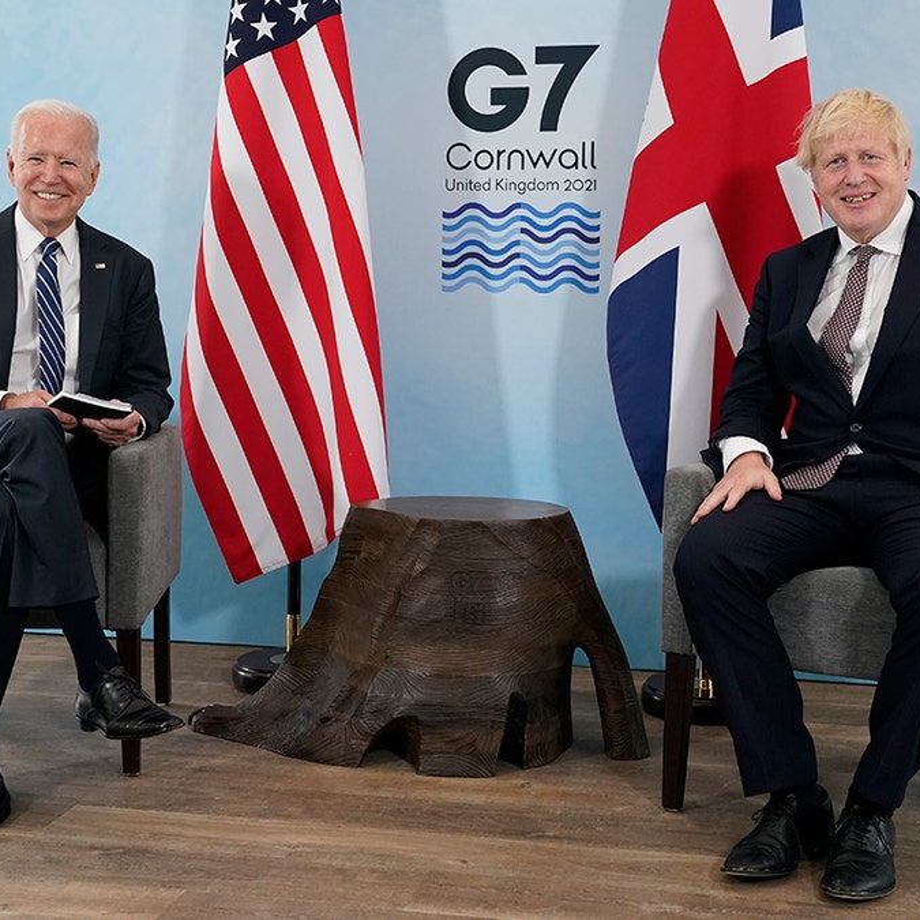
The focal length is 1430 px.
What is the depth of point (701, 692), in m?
3.418
